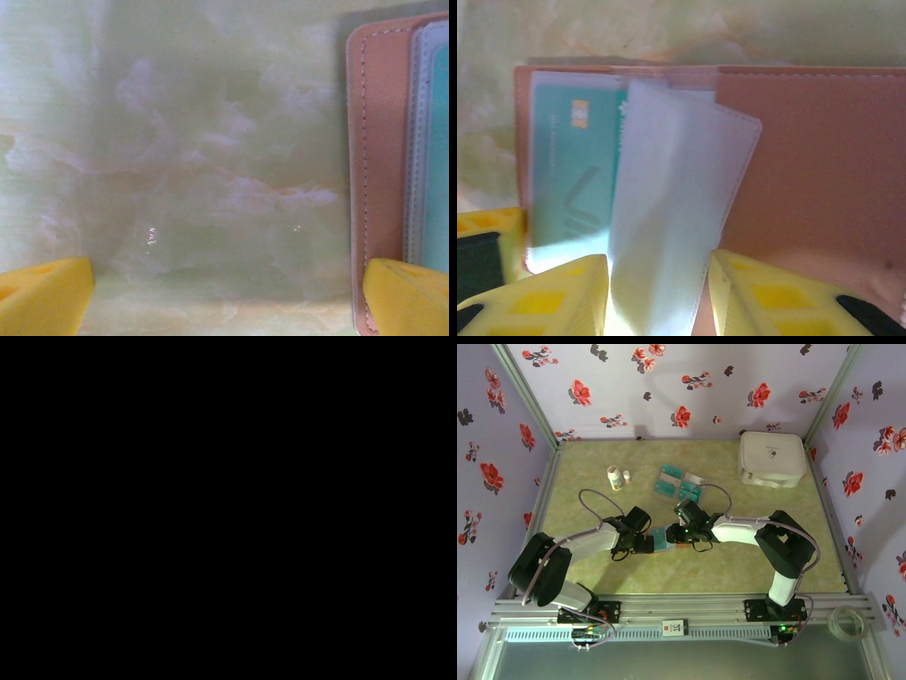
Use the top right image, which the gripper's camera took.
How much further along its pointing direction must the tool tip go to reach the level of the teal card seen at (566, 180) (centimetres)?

4.7 centimetres

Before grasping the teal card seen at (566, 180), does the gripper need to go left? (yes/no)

yes

